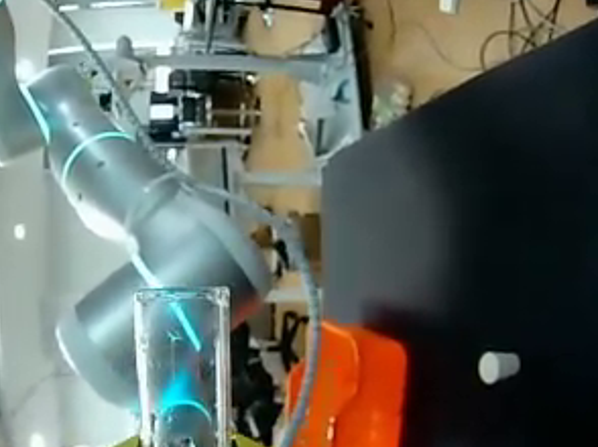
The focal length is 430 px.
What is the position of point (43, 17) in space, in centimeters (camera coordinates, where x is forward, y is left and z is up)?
(443.8, 304.9, 283.5)

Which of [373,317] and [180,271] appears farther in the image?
[373,317]

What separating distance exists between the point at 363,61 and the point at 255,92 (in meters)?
2.656

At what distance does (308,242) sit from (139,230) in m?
1.955

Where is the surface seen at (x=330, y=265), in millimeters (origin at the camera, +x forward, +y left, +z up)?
(654, -48, -62)

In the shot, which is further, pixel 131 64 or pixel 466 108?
pixel 131 64

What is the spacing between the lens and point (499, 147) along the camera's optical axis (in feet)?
1.022

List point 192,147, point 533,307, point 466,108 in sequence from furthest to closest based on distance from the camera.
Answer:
point 192,147 > point 466,108 > point 533,307

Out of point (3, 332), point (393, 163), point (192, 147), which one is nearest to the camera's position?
point (393, 163)

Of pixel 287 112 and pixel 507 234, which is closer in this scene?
pixel 507 234

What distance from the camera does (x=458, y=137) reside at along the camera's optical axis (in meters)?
0.362

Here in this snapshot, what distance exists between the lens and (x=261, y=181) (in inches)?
74.19

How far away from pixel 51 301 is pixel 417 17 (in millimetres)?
4831

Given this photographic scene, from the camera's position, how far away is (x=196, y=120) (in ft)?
15.222

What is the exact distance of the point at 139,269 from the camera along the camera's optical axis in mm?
327

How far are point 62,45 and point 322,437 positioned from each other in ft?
19.978

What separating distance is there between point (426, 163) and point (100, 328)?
330 mm

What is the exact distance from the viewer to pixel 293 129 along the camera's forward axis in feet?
11.058

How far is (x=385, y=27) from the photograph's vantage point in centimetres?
188.5

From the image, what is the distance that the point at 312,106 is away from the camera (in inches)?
100.01

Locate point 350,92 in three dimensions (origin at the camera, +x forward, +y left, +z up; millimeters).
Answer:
(2120, -285, 659)

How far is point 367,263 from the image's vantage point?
1.764 feet

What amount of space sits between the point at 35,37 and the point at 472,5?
4868 mm
